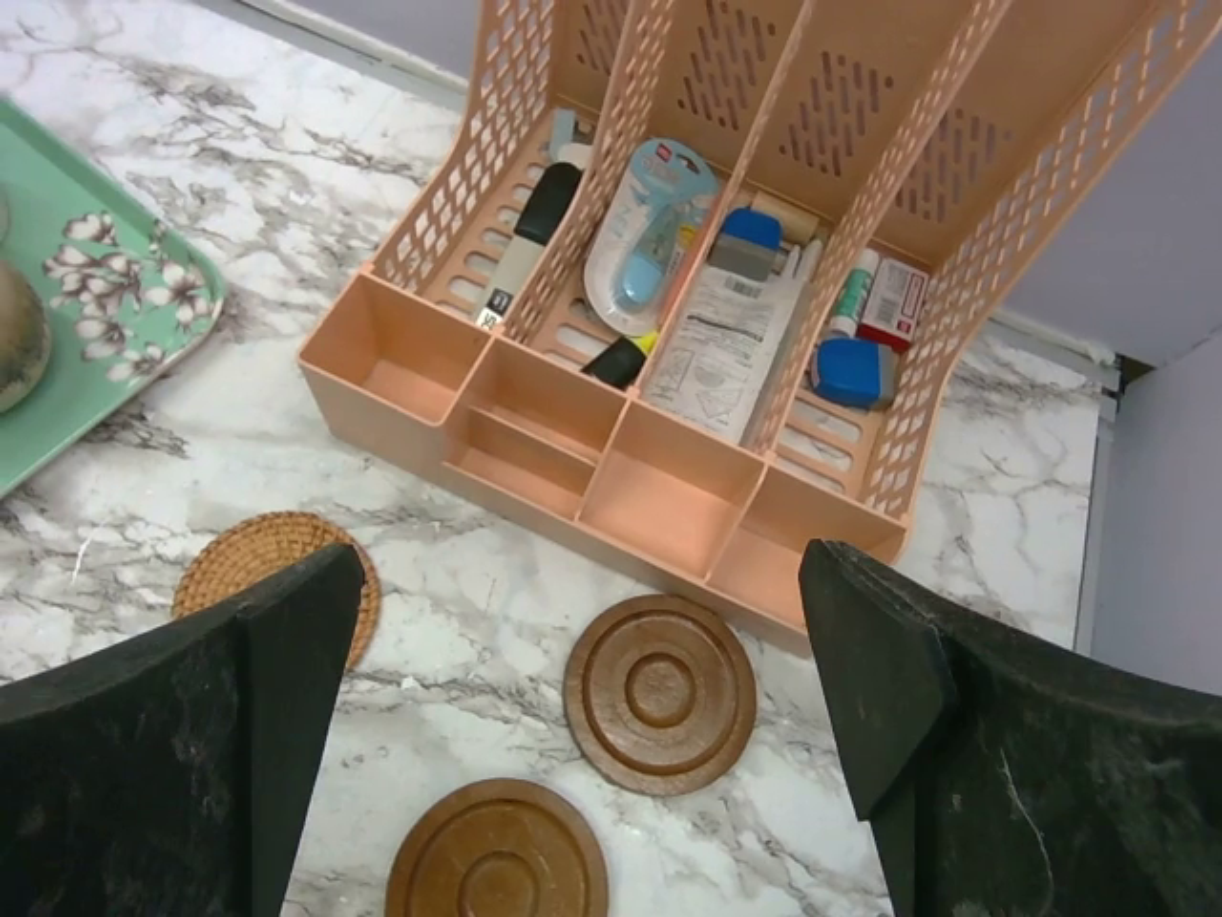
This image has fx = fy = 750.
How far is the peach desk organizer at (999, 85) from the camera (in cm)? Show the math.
Actual size ≈ 32.8 cm
Edges: (478, 60), (980, 324)
Size in pixels = √((980 - 478)² + (324 - 60)²) = 567 px
Depth = focal length × actual size / size in pixels = 750 × 32.8 / 567 = 43.4 cm
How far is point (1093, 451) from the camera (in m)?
0.543
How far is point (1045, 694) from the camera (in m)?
0.071
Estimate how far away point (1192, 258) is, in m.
0.498
